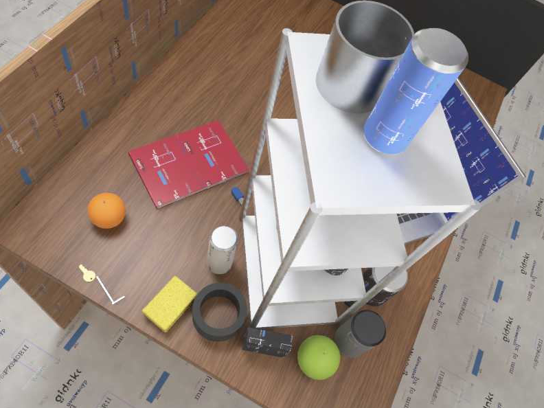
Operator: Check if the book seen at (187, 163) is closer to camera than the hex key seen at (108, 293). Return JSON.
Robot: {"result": false}
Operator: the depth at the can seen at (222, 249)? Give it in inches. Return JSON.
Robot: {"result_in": 33.7}
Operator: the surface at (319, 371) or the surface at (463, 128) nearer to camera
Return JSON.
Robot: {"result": "surface at (319, 371)"}
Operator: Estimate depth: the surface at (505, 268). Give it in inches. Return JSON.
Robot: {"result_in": 82.0}
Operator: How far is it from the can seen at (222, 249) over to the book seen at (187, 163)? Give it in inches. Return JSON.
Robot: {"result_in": 11.5}
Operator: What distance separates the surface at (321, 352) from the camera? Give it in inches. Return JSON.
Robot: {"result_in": 33.7}
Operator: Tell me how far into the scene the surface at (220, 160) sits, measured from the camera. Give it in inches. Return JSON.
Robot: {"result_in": 42.7}
